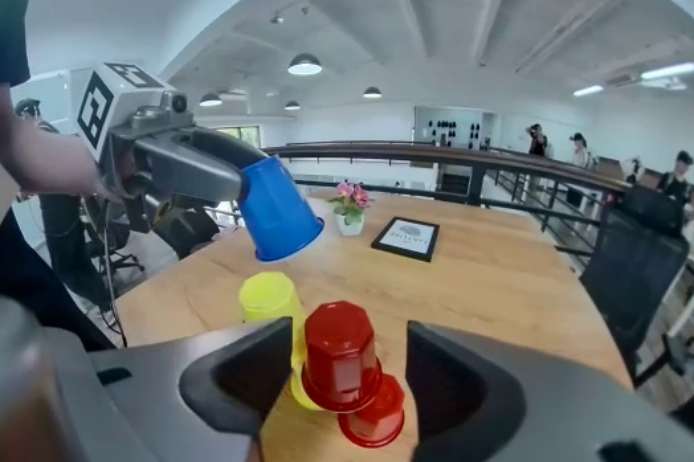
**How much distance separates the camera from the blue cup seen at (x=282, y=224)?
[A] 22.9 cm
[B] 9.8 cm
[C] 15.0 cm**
[C]

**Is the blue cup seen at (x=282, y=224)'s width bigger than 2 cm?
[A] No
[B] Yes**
[B]

